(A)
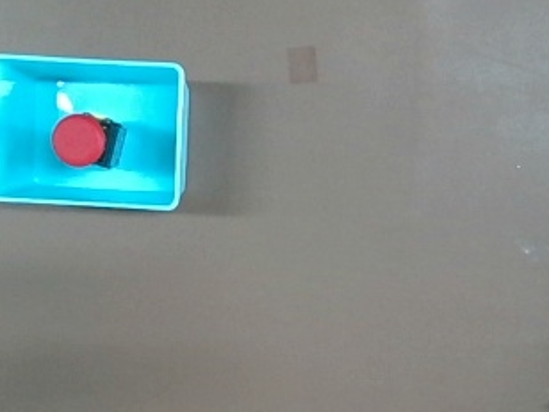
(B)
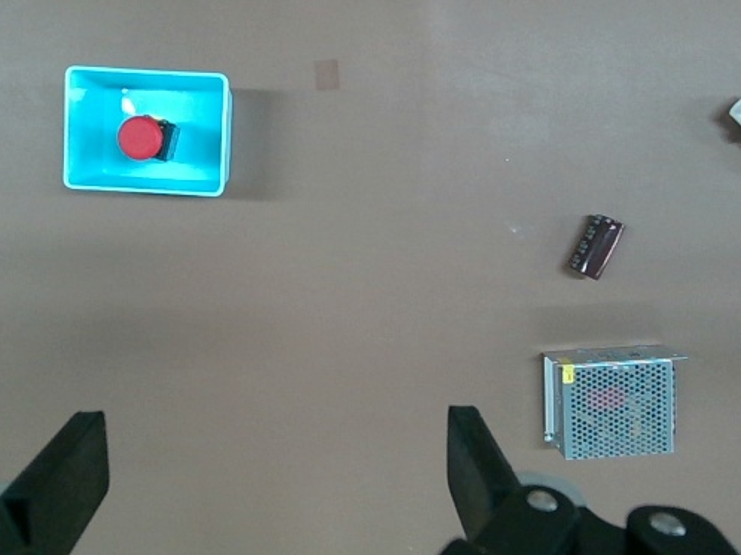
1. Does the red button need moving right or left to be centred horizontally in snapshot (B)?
Right
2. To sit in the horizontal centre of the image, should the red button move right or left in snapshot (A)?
Right
